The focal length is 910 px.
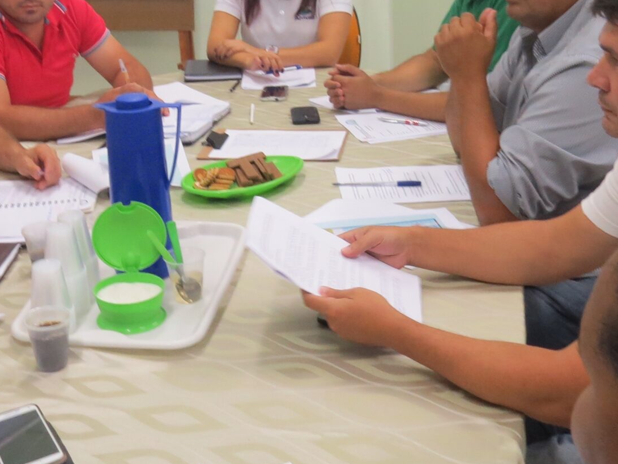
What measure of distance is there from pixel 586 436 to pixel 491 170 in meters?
1.15

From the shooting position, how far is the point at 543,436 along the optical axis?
1617mm

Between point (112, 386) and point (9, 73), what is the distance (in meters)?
1.97

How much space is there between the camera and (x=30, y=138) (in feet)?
8.23

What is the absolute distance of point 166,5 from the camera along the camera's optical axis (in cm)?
412

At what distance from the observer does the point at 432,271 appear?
1.64m

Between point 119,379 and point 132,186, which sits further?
point 132,186

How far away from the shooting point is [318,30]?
355 cm

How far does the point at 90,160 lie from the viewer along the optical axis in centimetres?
217

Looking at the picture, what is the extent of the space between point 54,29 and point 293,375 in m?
2.13

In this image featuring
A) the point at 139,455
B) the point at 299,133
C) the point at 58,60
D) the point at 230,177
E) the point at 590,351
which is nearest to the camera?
the point at 590,351

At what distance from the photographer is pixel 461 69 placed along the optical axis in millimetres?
2111

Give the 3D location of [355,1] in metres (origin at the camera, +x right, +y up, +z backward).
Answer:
(0.22, 1.08, -4.23)

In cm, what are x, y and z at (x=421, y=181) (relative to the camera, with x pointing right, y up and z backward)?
(25, 12, -210)

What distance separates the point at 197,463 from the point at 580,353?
1.57 ft

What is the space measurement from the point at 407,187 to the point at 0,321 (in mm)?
967

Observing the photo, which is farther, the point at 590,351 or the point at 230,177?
the point at 230,177

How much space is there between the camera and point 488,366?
1242 millimetres

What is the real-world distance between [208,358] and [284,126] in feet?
4.29

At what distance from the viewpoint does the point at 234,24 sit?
3.55m

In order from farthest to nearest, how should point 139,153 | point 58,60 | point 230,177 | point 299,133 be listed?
point 58,60 → point 299,133 → point 230,177 → point 139,153

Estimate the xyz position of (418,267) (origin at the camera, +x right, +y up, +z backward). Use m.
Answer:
(0.19, -0.06, -1.62)

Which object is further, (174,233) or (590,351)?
(174,233)
